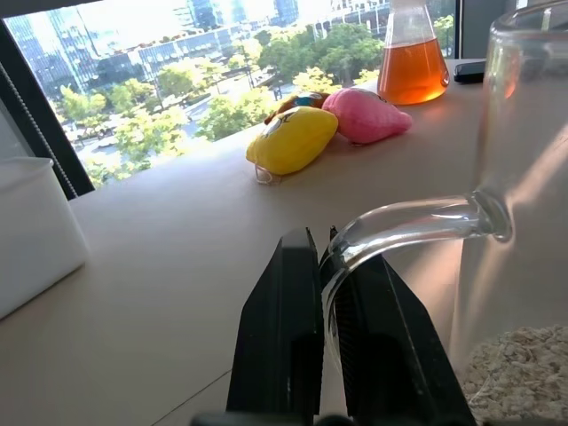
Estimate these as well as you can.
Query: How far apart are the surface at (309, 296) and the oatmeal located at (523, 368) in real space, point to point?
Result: ~4.2in
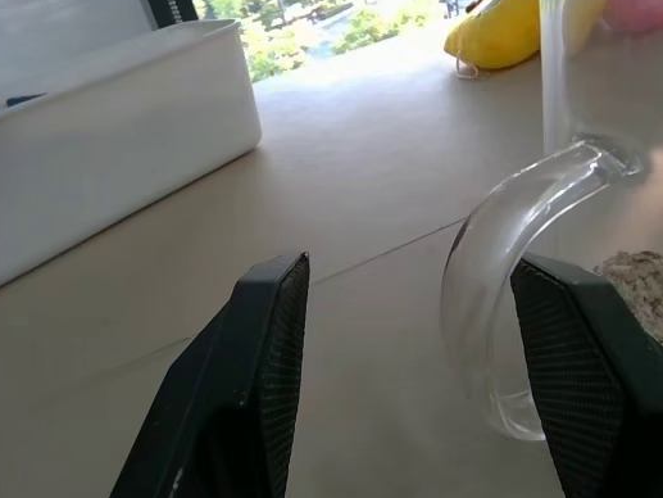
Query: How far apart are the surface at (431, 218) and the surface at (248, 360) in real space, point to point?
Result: ~6.4in
